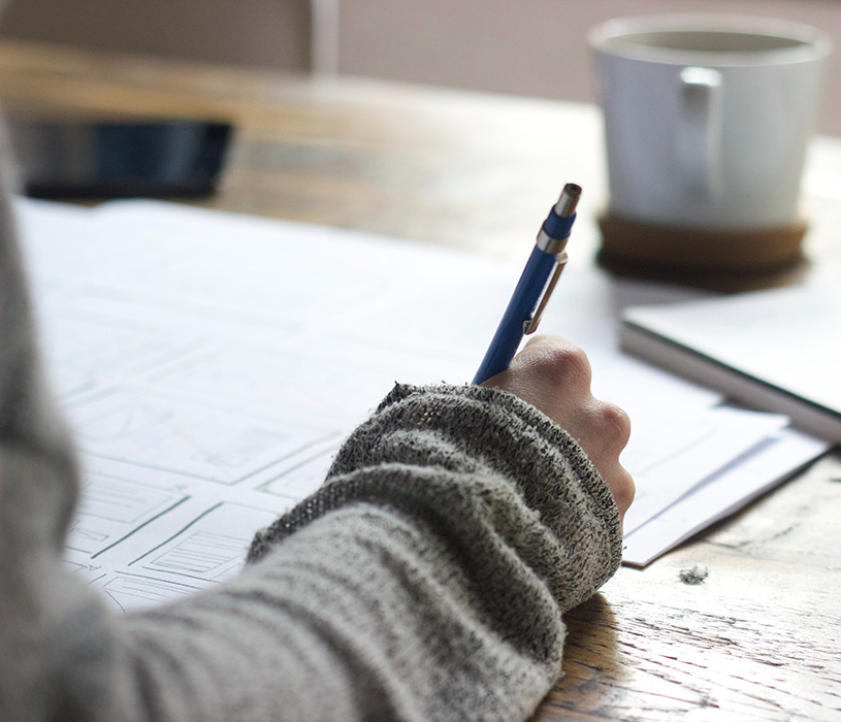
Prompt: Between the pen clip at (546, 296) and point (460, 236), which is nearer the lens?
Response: the pen clip at (546, 296)

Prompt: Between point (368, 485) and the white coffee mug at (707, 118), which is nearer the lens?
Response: point (368, 485)

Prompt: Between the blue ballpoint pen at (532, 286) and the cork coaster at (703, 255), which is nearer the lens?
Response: the blue ballpoint pen

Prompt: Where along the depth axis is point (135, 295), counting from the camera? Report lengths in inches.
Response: roughly 24.8 in

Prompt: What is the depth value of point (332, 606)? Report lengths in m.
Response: roughly 0.373 m

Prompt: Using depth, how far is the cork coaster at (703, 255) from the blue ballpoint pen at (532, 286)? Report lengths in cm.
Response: roughly 24.2 cm

